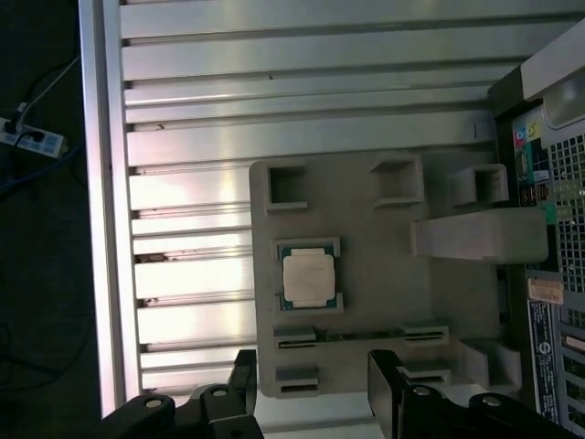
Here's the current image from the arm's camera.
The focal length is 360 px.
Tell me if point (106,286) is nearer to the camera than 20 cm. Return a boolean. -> False
